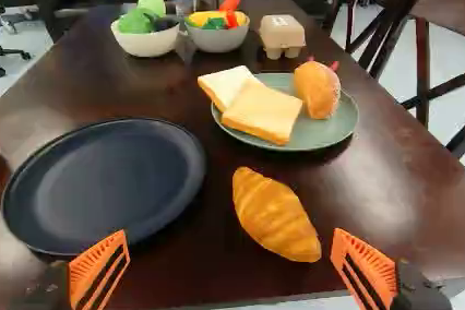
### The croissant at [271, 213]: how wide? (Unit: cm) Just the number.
6.4

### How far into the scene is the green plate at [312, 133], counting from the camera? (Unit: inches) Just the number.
16.8

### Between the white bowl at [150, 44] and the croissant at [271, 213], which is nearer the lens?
croissant

